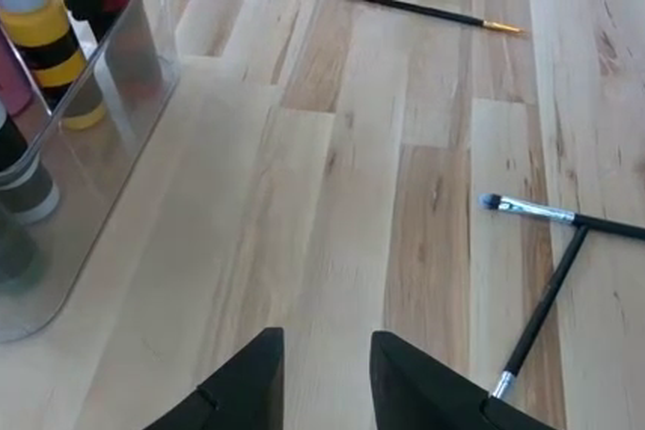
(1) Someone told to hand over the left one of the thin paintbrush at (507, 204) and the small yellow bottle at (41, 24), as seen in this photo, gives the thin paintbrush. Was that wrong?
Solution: yes
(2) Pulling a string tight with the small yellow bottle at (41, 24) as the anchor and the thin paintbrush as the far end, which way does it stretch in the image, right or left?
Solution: right
